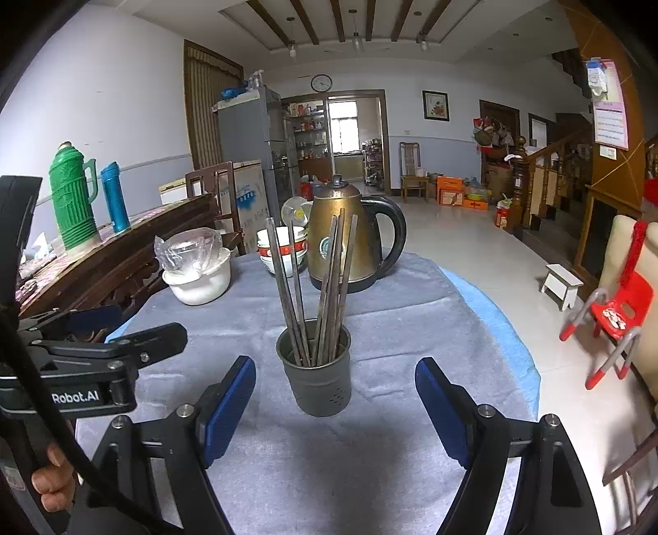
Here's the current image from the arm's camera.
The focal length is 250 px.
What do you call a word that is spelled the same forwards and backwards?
A word that reads the same in both directions is called a palindrome.

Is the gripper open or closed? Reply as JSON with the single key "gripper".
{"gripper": "open"}

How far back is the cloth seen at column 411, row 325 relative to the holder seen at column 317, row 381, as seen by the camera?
0.2 m

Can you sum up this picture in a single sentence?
A gripper is held over a cloth-covered table with a cup of chopsticks, a kettle and some bowls, in a home with a staircase and a kitchen in the background.

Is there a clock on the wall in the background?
Yes, there is.

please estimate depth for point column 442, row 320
0.4 m

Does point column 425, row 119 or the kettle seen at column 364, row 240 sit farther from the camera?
Point column 425, row 119

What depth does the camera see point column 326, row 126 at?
3.9 m

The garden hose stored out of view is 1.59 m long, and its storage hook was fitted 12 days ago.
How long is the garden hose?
The garden hose is 1.59 m long.

